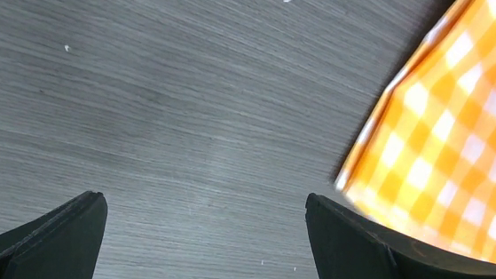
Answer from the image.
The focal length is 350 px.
### How far is the fingertip position from the orange-and-white checked cloth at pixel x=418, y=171?
Around 25.9 centimeters.

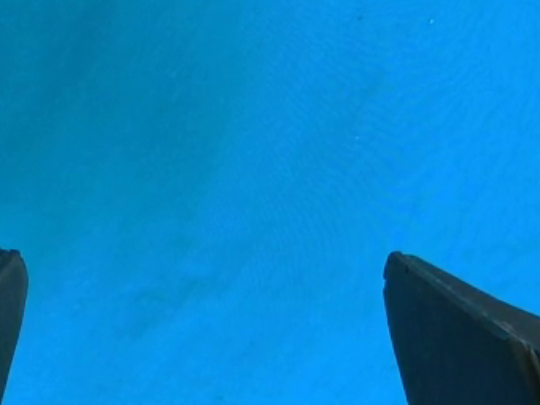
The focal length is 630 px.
### How far is the fingertip position from the blue cloth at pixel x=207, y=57?
Around 10.5 centimeters.

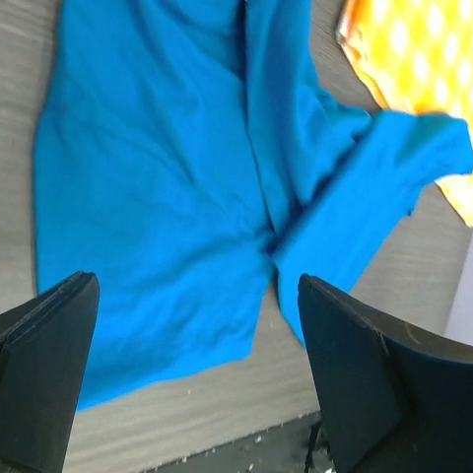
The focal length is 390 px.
### How far is the fingertip position from the blue cloth at pixel x=199, y=168?
Around 10.8 centimeters.

